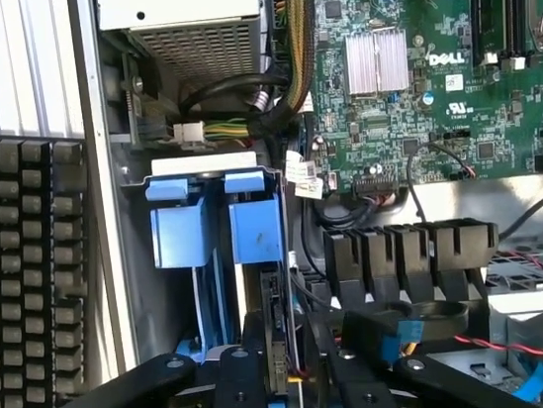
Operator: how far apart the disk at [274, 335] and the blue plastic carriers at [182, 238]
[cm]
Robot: I'd say 6.2 centimeters.
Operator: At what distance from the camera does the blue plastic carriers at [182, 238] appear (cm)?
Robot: 16.6 centimeters, roughly.
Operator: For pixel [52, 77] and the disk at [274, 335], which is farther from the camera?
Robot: Pixel [52, 77].
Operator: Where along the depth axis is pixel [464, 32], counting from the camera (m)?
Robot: 0.297 meters from the camera.
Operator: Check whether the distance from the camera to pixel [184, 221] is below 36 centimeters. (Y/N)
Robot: Y
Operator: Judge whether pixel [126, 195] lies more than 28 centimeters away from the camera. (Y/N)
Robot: N
